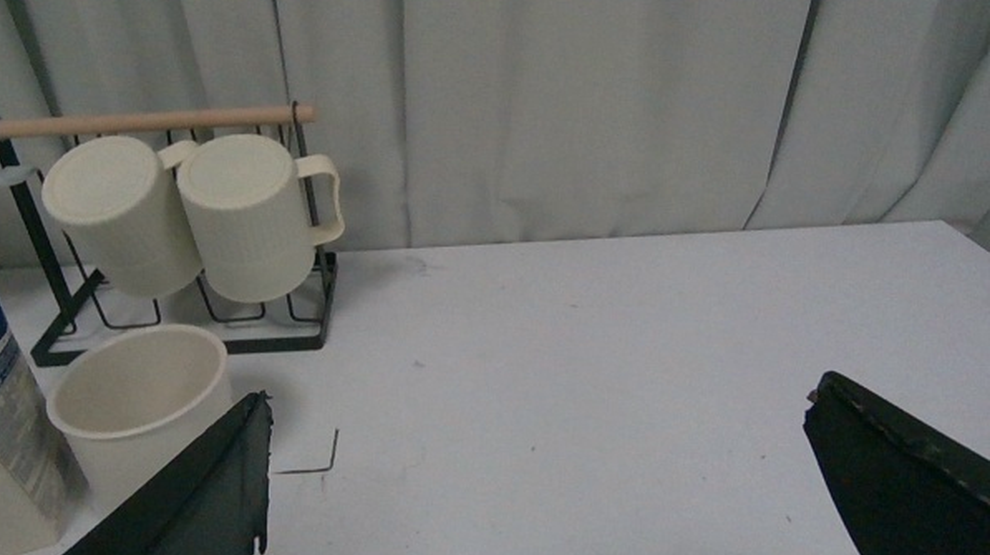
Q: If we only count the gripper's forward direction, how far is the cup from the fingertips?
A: 237 millimeters.
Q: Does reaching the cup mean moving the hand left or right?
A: Left.
